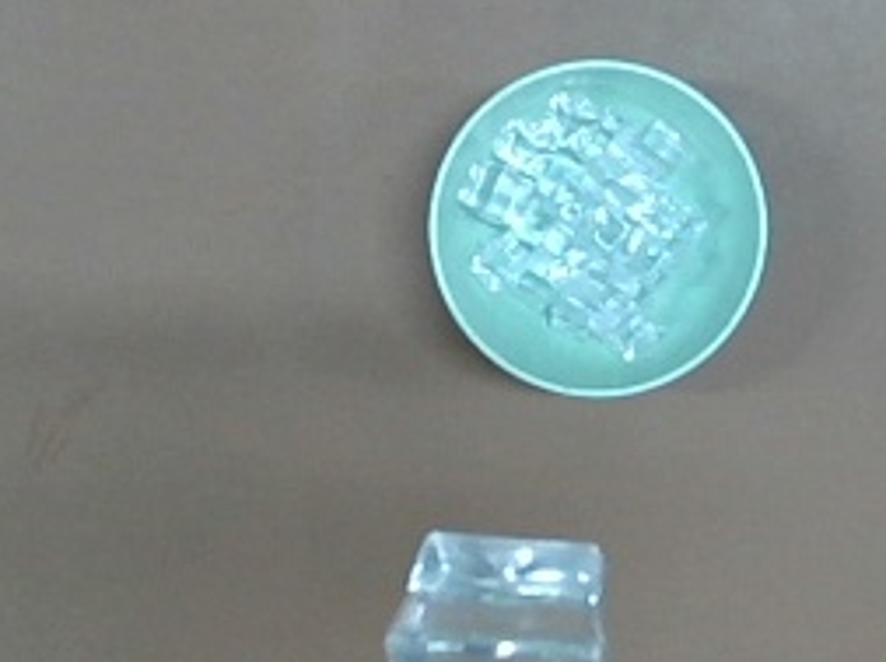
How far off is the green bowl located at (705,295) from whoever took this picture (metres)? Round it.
0.56 metres
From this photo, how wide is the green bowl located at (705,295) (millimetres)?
136 millimetres
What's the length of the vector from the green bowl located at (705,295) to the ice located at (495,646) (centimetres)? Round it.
41 centimetres
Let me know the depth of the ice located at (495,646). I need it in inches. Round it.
6 inches
